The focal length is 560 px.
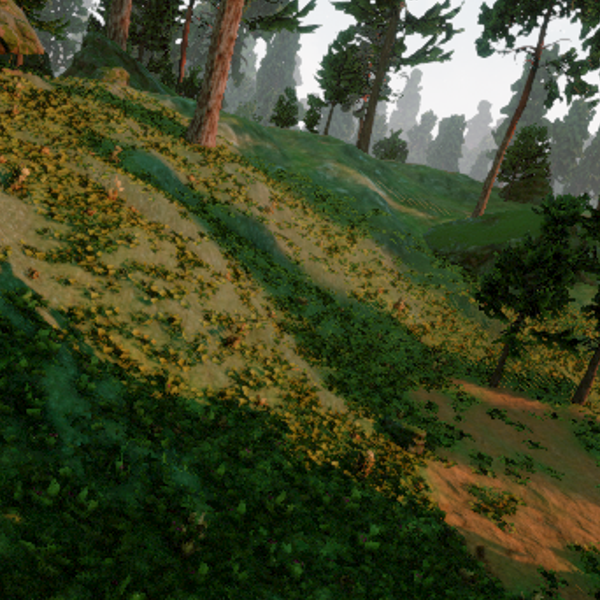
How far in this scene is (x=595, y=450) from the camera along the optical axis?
75.3 ft

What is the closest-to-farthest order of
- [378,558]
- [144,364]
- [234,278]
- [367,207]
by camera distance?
[378,558] → [144,364] → [234,278] → [367,207]

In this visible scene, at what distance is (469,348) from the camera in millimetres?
29753

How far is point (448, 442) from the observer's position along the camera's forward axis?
20.5 m

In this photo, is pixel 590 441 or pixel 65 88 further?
pixel 65 88

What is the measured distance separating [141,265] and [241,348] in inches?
162

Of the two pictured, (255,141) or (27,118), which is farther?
(255,141)

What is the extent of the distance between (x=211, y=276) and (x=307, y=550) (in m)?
11.2

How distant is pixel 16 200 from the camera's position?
53.1ft

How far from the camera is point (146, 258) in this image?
58.7ft

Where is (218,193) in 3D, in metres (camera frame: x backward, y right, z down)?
(-27.99, -4.15, -5.19)

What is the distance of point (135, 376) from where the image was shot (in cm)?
1373

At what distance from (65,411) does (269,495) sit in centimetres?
479

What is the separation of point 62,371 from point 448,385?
60.6 feet

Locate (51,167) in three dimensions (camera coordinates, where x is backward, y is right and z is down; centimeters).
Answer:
(-1909, -868, -458)

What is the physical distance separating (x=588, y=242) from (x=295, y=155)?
20.6 meters

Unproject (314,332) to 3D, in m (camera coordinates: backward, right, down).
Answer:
(-22.81, 0.51, 1.37)

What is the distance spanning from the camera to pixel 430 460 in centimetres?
1898

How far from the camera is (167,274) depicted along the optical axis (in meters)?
18.0

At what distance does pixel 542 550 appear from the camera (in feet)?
52.4

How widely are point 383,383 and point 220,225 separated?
10289mm

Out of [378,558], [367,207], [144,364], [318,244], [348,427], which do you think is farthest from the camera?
[367,207]
